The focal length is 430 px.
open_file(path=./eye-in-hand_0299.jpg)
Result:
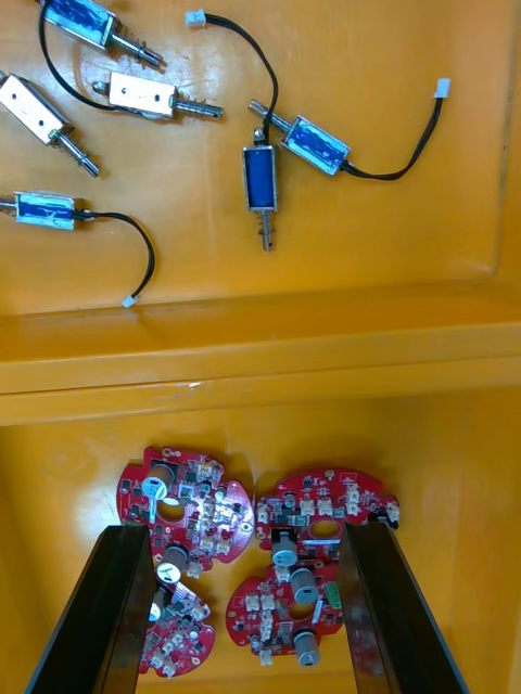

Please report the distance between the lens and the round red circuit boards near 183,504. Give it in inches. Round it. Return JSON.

{"answer_in": 11}

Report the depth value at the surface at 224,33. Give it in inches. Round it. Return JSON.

{"answer_in": 8}

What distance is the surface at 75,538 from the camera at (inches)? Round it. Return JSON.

{"answer_in": 12}

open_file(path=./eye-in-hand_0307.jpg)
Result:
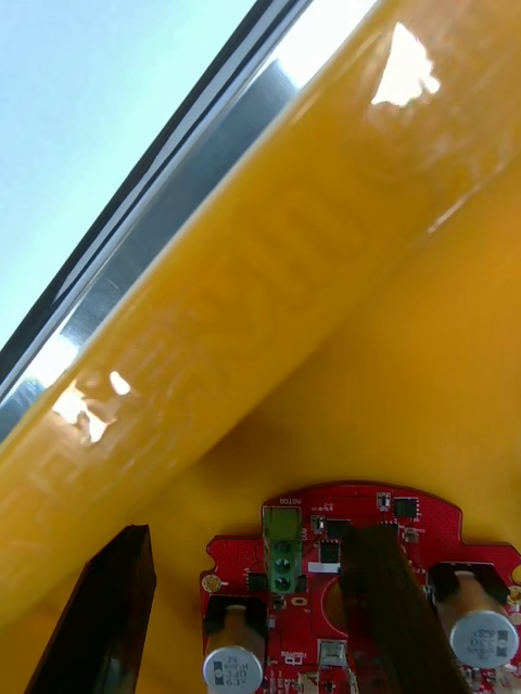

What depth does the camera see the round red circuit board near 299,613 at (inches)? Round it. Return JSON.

{"answer_in": 5}

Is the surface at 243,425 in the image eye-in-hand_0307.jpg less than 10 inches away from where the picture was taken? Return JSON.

{"answer": true}

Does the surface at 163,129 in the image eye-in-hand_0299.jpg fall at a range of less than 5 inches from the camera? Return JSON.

{"answer": false}

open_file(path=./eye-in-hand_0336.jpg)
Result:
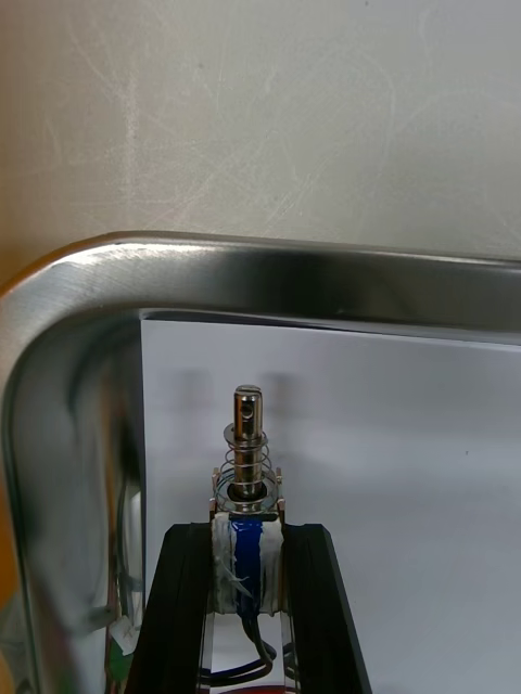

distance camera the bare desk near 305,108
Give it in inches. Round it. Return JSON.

{"answer_in": 3}

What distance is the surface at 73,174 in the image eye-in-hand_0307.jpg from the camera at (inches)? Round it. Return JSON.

{"answer_in": 4}

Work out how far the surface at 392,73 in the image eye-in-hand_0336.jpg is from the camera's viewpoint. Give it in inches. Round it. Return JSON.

{"answer_in": 3}

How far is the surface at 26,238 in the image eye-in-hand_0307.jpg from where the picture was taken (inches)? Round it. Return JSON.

{"answer_in": 4}

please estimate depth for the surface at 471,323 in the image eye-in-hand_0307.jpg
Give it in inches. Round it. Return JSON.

{"answer_in": 4}

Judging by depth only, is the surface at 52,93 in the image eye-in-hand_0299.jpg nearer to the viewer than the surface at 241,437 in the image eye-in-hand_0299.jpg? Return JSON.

{"answer": true}

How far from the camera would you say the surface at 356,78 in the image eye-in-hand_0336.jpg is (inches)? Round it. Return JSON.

{"answer_in": 3}

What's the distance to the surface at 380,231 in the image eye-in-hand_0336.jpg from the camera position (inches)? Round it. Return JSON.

{"answer_in": 4}

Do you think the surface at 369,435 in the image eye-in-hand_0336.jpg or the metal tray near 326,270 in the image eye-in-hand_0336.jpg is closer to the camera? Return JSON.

{"answer": "metal tray near 326,270 in the image eye-in-hand_0336.jpg"}

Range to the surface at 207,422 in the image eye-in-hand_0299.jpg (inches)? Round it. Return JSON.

{"answer_in": 10}

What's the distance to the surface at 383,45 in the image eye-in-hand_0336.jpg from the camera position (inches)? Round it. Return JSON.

{"answer_in": 3}

